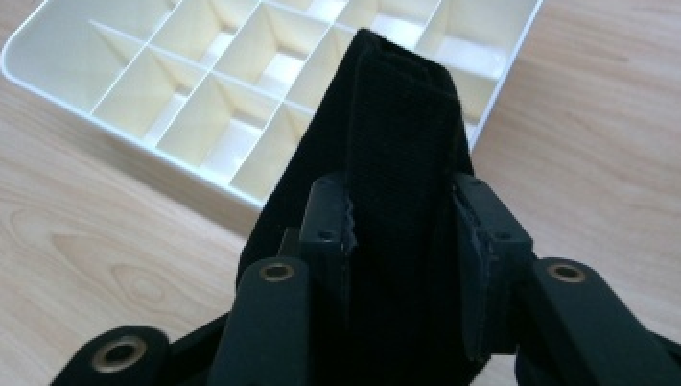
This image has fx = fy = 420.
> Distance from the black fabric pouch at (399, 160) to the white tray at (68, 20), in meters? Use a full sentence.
Taking depth into account, the white tray at (68, 20) and the black fabric pouch at (399, 160) are 0.301 m apart.
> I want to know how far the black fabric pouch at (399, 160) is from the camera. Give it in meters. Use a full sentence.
The distance between the lens and the black fabric pouch at (399, 160) is 0.089 m.
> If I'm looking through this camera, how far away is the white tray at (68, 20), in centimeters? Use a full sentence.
Measured from the camera, the white tray at (68, 20) is 28.7 cm away.
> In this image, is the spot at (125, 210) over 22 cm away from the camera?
yes
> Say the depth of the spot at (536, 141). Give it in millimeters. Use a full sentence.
The camera is separated from the spot at (536, 141) by 266 mm.
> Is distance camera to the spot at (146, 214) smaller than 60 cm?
yes
